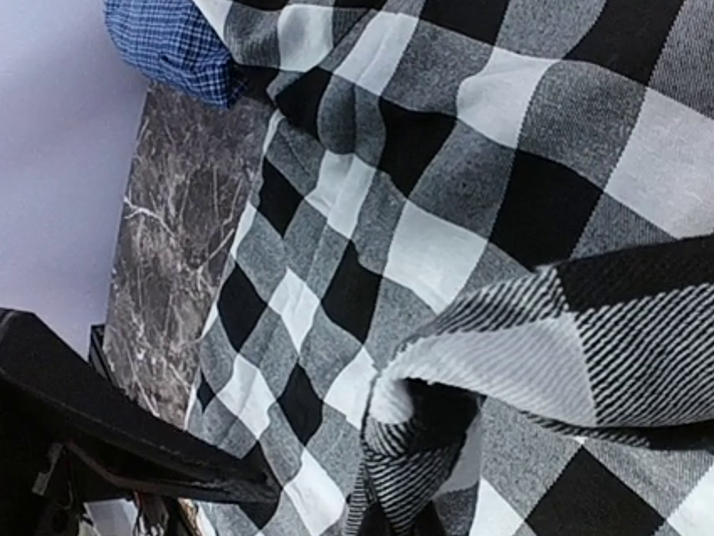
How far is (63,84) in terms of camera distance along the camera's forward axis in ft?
1.81

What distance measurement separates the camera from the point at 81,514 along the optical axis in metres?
0.16

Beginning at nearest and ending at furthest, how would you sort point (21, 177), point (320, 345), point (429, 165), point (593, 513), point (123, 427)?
1. point (123, 427)
2. point (593, 513)
3. point (429, 165)
4. point (320, 345)
5. point (21, 177)

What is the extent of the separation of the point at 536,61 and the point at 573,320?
0.15 metres

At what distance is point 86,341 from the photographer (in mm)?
697

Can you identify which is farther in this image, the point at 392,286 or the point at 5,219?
the point at 5,219

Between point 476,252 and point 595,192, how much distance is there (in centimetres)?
5.9

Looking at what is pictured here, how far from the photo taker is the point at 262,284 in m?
0.34

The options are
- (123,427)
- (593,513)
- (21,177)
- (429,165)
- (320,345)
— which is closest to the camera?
(123,427)

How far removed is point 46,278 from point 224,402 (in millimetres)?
406

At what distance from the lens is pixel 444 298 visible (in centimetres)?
23.8

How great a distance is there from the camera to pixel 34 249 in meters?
0.61

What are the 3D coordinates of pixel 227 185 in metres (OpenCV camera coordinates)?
(-0.092, -0.057, 0.399)

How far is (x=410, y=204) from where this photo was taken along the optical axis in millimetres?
243

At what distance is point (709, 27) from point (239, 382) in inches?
12.23

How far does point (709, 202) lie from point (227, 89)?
0.27m

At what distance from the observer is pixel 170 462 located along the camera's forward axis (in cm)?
12.7

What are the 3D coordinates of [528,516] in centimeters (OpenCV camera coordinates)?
(6.2, 9.4, 19.5)

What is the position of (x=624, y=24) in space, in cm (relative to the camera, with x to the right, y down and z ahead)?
(9.0, -8.2, 16.8)

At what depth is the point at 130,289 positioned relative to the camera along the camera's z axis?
0.56 meters

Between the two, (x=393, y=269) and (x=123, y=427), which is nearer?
(x=123, y=427)

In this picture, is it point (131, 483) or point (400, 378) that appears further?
point (131, 483)

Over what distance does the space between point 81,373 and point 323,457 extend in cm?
19.0
